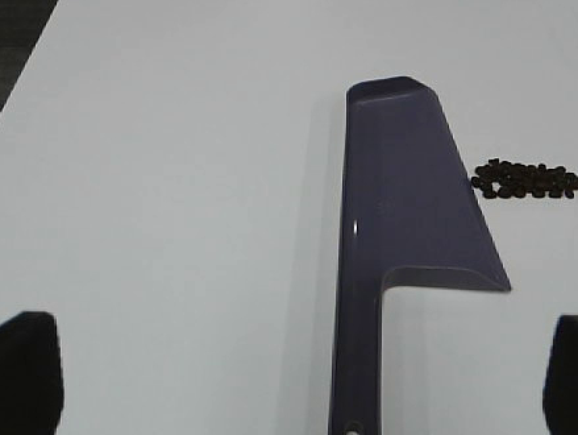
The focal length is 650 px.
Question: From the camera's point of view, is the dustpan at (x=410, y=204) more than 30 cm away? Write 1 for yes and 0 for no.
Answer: 1

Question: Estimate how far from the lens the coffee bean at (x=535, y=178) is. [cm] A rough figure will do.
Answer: 50 cm

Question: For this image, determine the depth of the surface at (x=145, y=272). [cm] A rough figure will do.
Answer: 44 cm

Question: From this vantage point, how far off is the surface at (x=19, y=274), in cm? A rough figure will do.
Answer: 45 cm

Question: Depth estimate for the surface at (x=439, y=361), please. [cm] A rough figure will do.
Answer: 40 cm

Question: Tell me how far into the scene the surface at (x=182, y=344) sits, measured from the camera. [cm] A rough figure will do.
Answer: 41 cm

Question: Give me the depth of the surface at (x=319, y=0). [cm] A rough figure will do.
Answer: 67 cm

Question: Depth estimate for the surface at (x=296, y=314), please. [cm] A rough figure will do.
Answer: 42 cm

